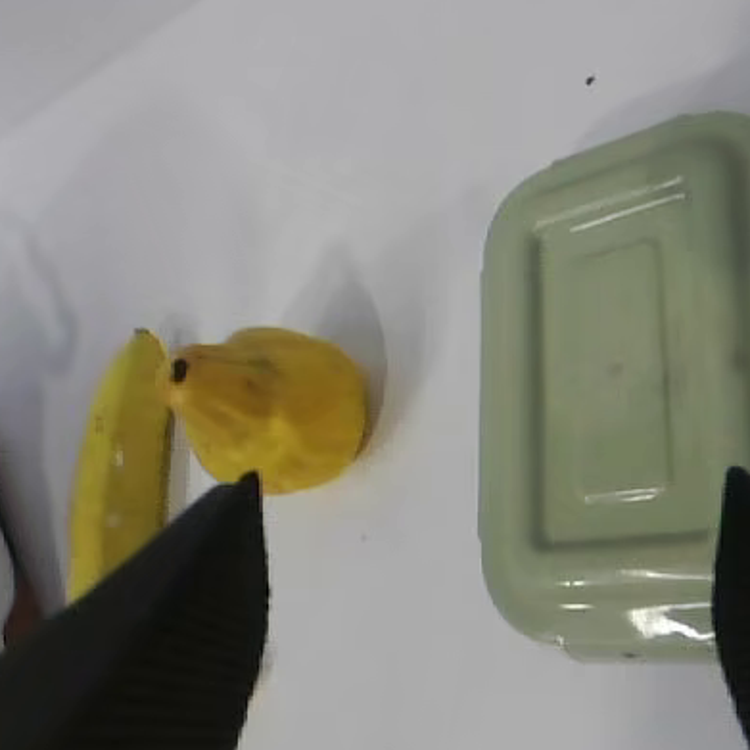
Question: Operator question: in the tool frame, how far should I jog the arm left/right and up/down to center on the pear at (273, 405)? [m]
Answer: 0.077 metres to the left; 0.096 metres down

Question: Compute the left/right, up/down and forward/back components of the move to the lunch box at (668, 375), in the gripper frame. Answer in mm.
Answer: 50 millimetres to the right; 39 millimetres down; 123 millimetres forward

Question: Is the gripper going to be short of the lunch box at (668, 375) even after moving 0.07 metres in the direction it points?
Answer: Yes

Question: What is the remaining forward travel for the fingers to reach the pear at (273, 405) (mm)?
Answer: 214 millimetres

